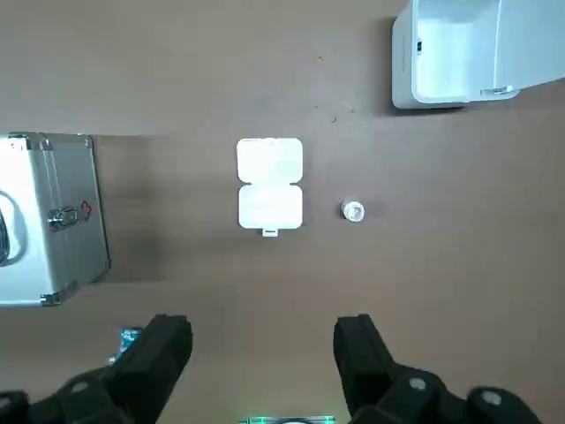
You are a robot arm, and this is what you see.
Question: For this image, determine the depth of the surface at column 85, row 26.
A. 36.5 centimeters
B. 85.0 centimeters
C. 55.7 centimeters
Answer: C.

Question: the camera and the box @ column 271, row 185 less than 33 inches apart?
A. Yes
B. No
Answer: A.

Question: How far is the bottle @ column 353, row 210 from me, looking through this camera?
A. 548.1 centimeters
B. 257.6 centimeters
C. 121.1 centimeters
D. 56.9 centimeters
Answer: D.

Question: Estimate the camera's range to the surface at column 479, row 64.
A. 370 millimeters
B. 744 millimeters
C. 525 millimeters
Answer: C.

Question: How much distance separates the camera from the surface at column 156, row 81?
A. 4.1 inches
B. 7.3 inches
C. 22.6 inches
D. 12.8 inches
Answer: C.

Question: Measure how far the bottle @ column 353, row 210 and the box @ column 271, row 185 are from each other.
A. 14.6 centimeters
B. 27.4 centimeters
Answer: A.

